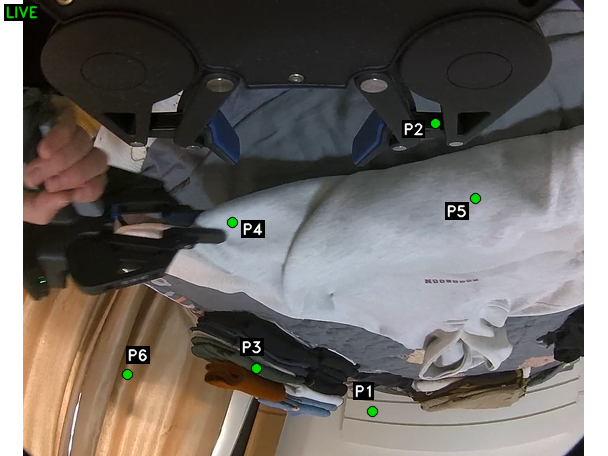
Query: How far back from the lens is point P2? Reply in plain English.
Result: 0.085 m or so.
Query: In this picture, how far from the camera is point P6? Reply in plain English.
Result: Looks like 0.984 m.
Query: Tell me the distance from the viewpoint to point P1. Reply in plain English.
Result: Close to 1.429 m.
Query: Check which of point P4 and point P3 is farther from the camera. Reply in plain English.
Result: That's point P3.
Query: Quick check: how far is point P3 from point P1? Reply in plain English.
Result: About 1.354 m.
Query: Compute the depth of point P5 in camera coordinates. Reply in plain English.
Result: The depth is 0.151 m.
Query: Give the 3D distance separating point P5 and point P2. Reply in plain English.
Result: Just about 0.100 m.
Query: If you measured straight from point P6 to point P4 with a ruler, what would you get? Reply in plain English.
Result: roughly 1.354 m
